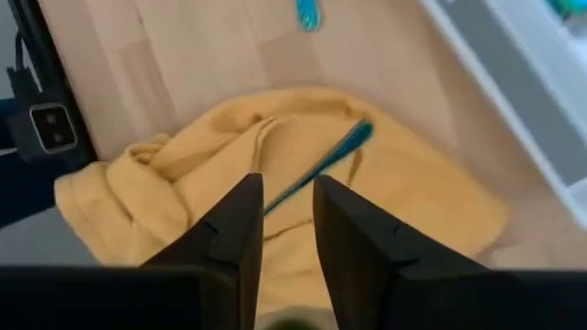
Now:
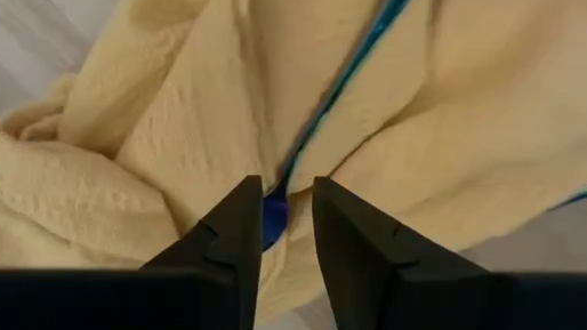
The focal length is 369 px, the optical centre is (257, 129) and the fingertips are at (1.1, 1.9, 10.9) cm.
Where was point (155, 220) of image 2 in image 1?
[180, 225]
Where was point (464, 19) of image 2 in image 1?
[367, 178]
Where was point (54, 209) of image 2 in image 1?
[133, 199]
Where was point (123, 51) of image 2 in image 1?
[198, 136]
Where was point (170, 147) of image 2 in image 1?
[202, 190]
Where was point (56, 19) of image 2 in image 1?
[168, 107]
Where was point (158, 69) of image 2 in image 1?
[211, 150]
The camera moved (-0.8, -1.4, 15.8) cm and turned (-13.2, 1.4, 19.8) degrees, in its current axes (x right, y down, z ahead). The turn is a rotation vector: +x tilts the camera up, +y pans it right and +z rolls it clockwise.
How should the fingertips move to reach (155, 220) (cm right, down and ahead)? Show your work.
Same point in image 1: (180, 225)
Lens distortion: small
Corrected for the turn = (180, 225) rotated by (13.2, -1.4, -19.8) degrees = (195, 161)
Disparity in y = 161 − 220 = -59 px
Pixels from centre = 161 − 129 = 32 px
Depth = (focal length × move down − pixels from centre × move ahead) / disparity = (369 × (-1.4) − 32 × 15.8) / (-59) = (-516.6 − 505.6) / (-59) = -1022.2 / (-59) = 17.3 cm
Right of the camera = (x − centre x) × depth / focal length = (155 − 257) × 17.3 / 369 = -4.8 cm
Down from the camera = (y − centre y) × depth / focal length = (220 − 129) × 17.3 / 369 = 4.3 cm
Offset = (right, down, depth) − fingertips = (-4.8, 4.3, 17.3) − (1.1, 1.9, 10.9) = (-5.9, 2.4, 6.4) cm
Between the fingers? no
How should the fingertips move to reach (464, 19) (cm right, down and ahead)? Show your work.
Same point in image 1: (367, 178)
Lens distortion: small
Corrected for the turn = (367, 178) rotated by (13.2, -1.4, -19.8) degrees = (354, 55)
Disparity in x = 354 − 464 = -110 px
Pixels from centre = 354 − 257 = 97 px
Depth = (focal length × move right − pixels from centre × move ahead) / disparity = (369 × (-0.8) − 97 × 15.8) / (-110) = (-295.2 − 1532.6) / (-110) = -1827.8 / (-110) = 16.6 cm
Right of the camera ≈ 9.5 cm
Down from the camera ≈ -5.0 cm
Offset = (right, down, depth) − fingertips = (9.5, -5.0, 16.6) − (1.1, 1.9, 10.9) = (8.4, -6.9, 5.7) cm
Between the fingers? no
